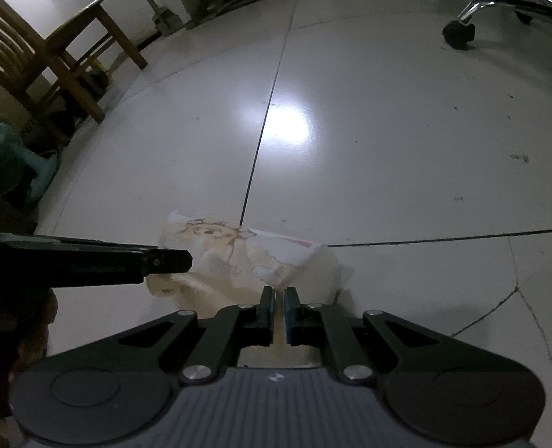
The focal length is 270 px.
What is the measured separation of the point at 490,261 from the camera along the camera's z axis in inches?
7.09

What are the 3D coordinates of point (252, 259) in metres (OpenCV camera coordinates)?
(-0.014, 0.021, 0.160)

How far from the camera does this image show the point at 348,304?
0.215 metres

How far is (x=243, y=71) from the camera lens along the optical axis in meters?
0.497

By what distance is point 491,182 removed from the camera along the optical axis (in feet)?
0.687

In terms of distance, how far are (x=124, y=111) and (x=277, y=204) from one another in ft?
2.294

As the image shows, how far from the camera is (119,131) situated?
24.34 inches

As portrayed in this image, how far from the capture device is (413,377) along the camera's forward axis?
0.049m

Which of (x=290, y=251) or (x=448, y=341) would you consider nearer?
(x=448, y=341)

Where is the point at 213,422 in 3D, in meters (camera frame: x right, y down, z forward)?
(-0.012, 0.037, 0.040)

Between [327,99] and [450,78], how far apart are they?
19.4 cm

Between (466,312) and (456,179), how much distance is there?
0.434 ft

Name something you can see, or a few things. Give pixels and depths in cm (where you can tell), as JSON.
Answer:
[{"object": "black caster", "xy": [458, 33], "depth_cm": 28.7}, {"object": "wooden chair", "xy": [58, 55]}]

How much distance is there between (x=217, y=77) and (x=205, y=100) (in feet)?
0.299

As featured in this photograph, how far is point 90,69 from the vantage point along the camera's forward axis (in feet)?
3.314

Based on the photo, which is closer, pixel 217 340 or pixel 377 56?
pixel 217 340

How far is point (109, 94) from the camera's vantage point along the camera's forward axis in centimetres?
97.9
